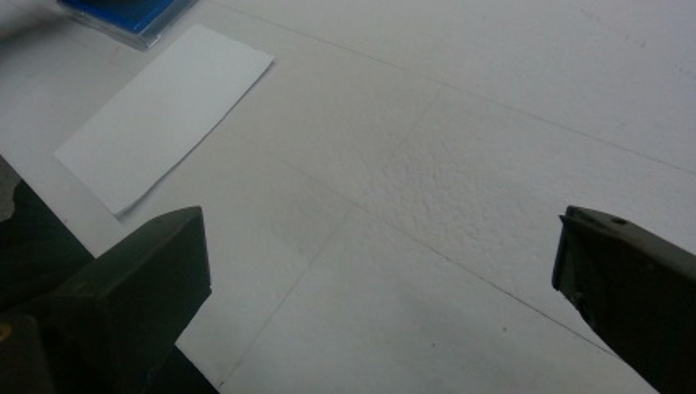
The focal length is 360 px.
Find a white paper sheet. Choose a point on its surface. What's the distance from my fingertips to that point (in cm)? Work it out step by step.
Where the fingertips would meet: pixel (375, 217), depth ≈ 11.2 cm
White paper sheet: pixel (138, 135), depth ≈ 24.5 cm
Ahead = object depth - fingertip depth = 24.5 - 11.2 = 13.3 cm
Right of the fingertips ≈ -15.3 cm
Down from the fingertips ≈ -4.9 cm
Total distance = √(ahead² + right² + down²) = √(13.3² + (-15.3)² + (-4.9)²) = 20.9 cm
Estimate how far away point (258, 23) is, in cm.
27.6
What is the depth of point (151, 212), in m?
0.212
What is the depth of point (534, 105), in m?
0.194
